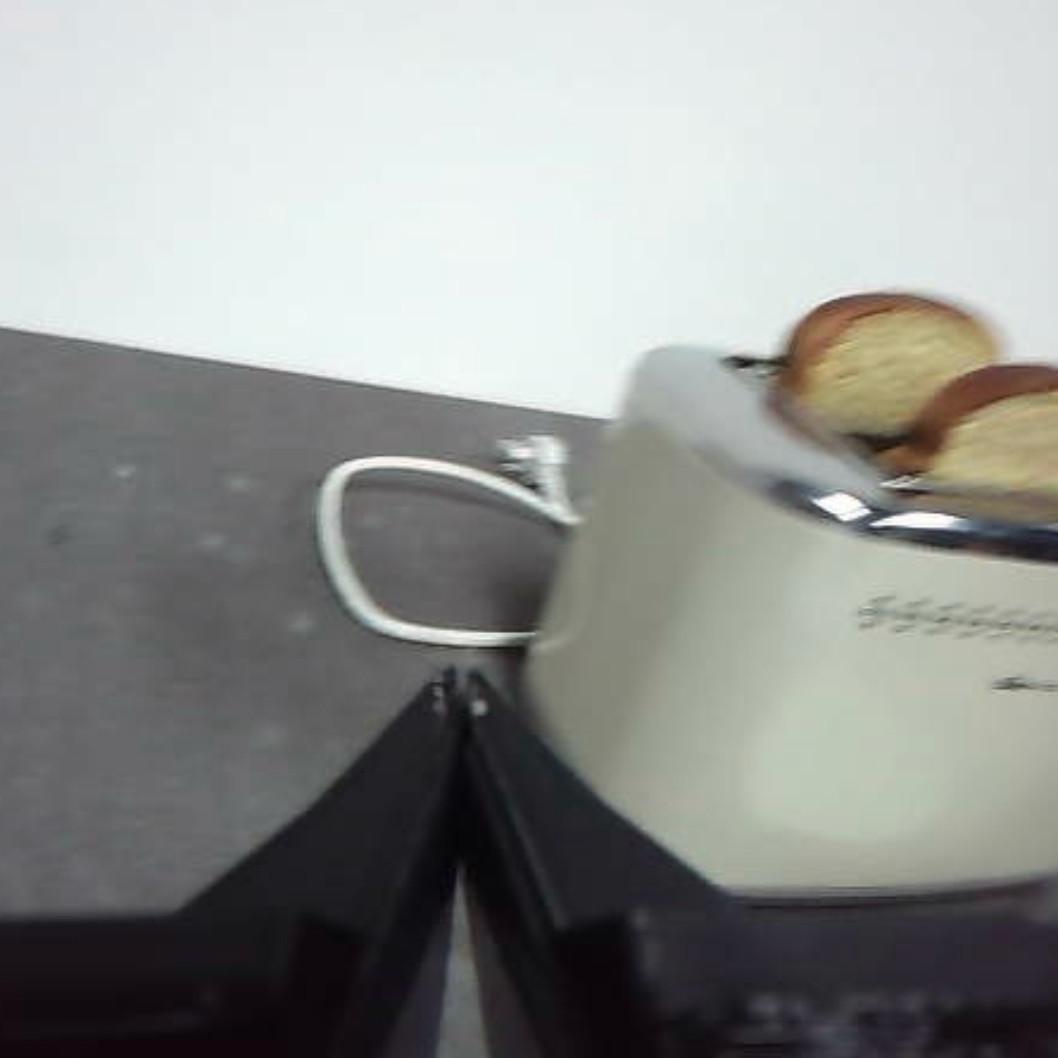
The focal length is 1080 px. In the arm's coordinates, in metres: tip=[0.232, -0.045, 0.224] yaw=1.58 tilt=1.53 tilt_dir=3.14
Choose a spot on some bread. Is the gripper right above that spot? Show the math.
Bread: at (1040, 429)
Where the gripper would land: below the image
Error right in the image ≈ 0.207 m
Error up in the image ≈ 0.238 m
Image right, in the arm's axes = (cos(yaw), sin(yaw)) = (cos(1.58), sin(1.58)) = (-0.009, 1.000)
Image up, in the arm's axes = (-sin(yaw), cos(yaw)) = (-1.000, -0.009)
Move = error right · image right + error up · image up = 0.207 · (-0.009, 1.000) + 0.238 · (-1.000, -0.009) = (-0.240, 0.205) m
Goal = tip + move = (0.232, -0.045) + (-0.240, 0.205) = (-0.008, 0.160) m
Length of the move = √((-0.240)² + 0.205²) = 0.316 m
Lined up (within 0.02 m)? 0.316 ≥ 0.02, so no
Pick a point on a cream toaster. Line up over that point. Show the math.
Cream toaster: at (838, 678)
Where the gripper would land: below the image
Error right in the image ≈ 0.154 m
Error up in the image ≈ 0.196 m
Image right, in the arm's axes = (cos(yaw), sin(yaw)) = (cos(1.58), sin(1.58)) = (-0.009, 1.000)
Image up, in the arm's axes = (-sin(yaw), cos(yaw)) = (-1.000, -0.009)
Move = error right · image right + error up · image up = 0.154 · (-0.009, 1.000) + 0.196 · (-1.000, -0.009) = (-0.197, 0.152) m
Goal = tip + move = (0.232, -0.045) + (-0.197, 0.152) = (0.035, 0.107) m
Length of the move = √((-0.197)² + 0.152²) = 0.249 m
Lined up before the move (within 0.02 m)? 0.249 ≥ 0.02, so no
